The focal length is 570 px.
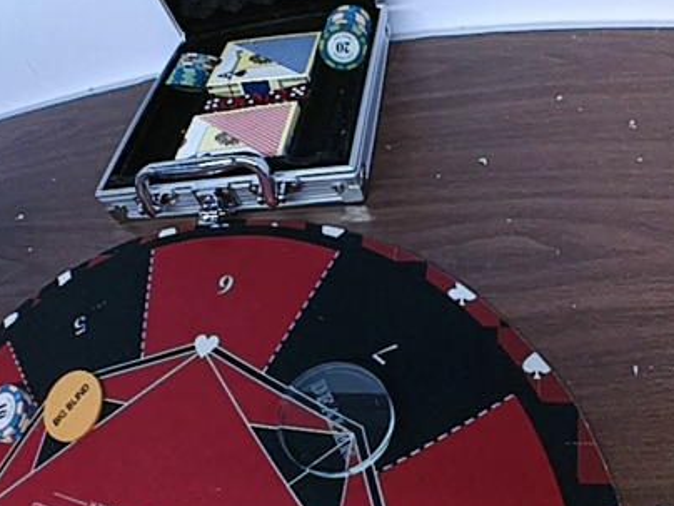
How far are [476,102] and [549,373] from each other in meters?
0.221

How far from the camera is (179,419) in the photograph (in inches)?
12.07

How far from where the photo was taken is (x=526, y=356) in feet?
0.901

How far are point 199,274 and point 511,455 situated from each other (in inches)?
8.90

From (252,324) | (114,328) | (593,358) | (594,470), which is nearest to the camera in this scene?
(594,470)

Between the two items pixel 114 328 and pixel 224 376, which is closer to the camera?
pixel 224 376

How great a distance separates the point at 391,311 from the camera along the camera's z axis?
313 mm

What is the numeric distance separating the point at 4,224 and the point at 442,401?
1.434 feet

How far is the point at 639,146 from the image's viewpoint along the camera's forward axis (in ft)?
1.113

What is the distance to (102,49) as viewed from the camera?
562 mm

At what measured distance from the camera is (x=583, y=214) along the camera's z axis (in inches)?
12.59

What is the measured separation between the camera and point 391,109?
0.422m

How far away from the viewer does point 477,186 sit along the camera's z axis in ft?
1.162

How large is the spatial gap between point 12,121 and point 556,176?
618mm

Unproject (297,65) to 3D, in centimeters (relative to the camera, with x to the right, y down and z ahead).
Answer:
(-3.4, -15.2, 44.6)

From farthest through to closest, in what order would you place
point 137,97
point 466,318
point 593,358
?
point 137,97 → point 466,318 → point 593,358

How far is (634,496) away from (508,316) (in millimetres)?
117

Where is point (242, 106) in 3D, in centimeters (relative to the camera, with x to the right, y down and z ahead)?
(-7.7, -11.7, 44.0)

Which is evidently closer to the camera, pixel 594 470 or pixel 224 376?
pixel 594 470

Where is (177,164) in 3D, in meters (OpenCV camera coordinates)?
(-0.106, -0.058, 0.362)

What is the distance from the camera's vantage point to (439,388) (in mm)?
278

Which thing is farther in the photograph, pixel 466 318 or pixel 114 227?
pixel 114 227

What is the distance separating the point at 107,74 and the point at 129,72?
0.031 metres
